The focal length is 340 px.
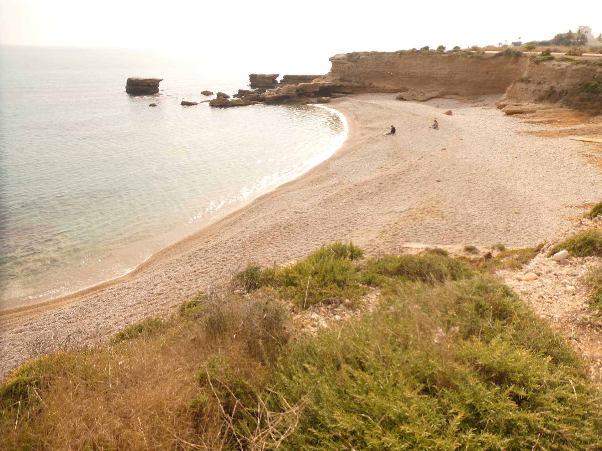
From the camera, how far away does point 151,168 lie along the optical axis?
24.3 metres

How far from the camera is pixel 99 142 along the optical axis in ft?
99.8

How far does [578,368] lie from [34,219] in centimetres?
2074

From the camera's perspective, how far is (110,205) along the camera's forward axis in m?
18.3

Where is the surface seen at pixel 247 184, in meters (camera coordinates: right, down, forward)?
(-3.50, -2.68, 22.09)

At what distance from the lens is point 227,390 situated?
12.5 feet

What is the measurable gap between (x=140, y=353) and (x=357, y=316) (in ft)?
11.3

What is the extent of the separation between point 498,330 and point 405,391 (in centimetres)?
188

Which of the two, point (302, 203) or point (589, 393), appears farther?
point (302, 203)

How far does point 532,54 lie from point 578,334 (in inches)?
1566

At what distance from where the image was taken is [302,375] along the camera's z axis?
3.88 m

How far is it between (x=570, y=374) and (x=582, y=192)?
1502cm

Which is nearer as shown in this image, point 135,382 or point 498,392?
point 498,392

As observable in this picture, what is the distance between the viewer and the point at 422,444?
113 inches

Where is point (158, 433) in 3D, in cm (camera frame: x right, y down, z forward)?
(-144, 211, 342)

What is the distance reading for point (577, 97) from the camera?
26250mm

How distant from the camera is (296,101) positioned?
51500 mm

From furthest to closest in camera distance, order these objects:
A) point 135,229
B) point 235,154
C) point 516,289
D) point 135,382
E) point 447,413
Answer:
1. point 235,154
2. point 135,229
3. point 516,289
4. point 135,382
5. point 447,413

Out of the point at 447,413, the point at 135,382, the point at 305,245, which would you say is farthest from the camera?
the point at 305,245

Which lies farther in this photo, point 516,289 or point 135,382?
point 516,289

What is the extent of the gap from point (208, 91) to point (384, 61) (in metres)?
31.7

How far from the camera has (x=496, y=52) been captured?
40438mm

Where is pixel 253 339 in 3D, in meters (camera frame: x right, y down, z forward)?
(-0.69, 1.65, 4.88)
